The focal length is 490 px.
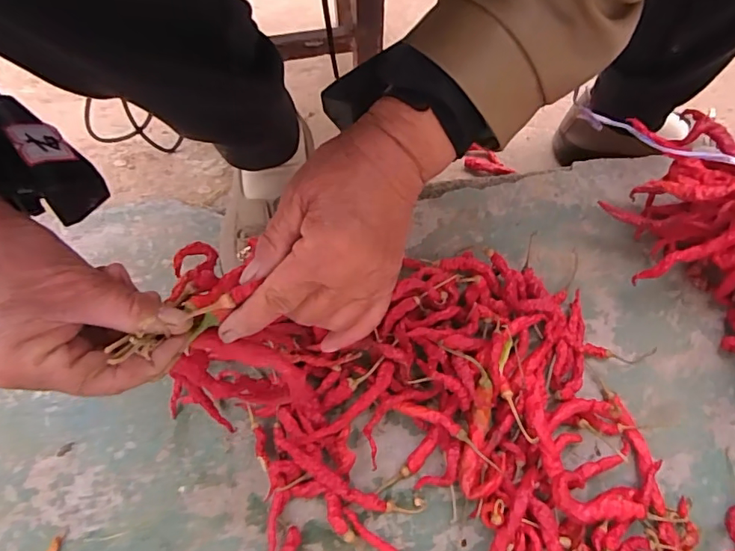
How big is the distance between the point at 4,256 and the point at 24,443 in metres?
0.261

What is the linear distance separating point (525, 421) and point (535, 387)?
2.7 centimetres

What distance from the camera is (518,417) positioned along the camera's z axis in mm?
355

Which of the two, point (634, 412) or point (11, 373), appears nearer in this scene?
point (11, 373)

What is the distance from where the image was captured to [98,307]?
231 millimetres

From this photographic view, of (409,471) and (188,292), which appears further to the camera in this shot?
(409,471)

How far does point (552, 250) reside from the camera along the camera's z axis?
1.438 feet

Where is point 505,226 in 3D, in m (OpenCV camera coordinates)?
(0.131, -0.045, 0.460)

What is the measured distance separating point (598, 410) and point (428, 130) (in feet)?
0.824

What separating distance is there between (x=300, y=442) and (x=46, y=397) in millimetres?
220

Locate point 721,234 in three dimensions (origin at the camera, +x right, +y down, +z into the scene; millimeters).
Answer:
(268, -31, 359)

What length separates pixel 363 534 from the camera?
348 millimetres

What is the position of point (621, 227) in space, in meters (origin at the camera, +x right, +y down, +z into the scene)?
(0.237, -0.044, 0.448)

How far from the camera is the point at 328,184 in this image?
0.786ft

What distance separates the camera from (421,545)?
1.140 feet

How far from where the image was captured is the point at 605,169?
0.483 m

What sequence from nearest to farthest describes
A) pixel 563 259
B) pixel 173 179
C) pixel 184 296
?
pixel 184 296 → pixel 563 259 → pixel 173 179

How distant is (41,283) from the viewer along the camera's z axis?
22.1 cm

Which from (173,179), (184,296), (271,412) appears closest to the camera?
(184,296)

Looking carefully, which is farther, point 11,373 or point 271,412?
point 271,412

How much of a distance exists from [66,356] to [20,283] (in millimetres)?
36

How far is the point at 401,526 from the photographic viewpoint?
0.352 meters

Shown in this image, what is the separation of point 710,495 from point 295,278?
1.159 feet
